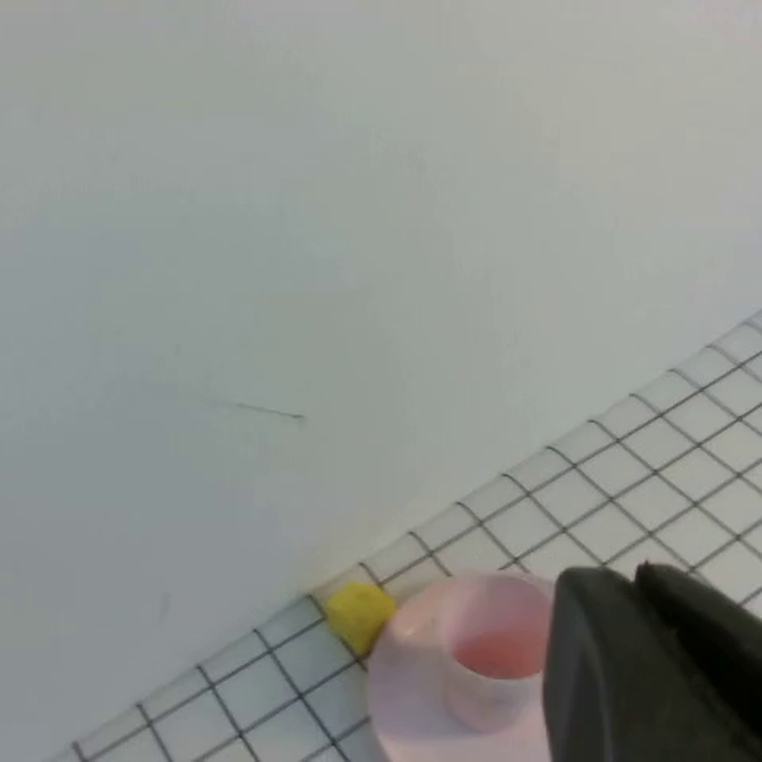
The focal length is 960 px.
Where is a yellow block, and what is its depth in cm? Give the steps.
Position in the image: (357, 610)
Edge pixels: (338, 635), (383, 590)
Apparent size = √((383 − 338)² + (635 − 590)²) = 64 px
Actual size ≈ 4.5 cm
Depth = focal length × actual size / apparent size = 960 × 4.5 / 64 = 67.5 cm
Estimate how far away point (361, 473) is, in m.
0.626
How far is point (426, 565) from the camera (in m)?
0.711
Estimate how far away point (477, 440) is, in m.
0.688
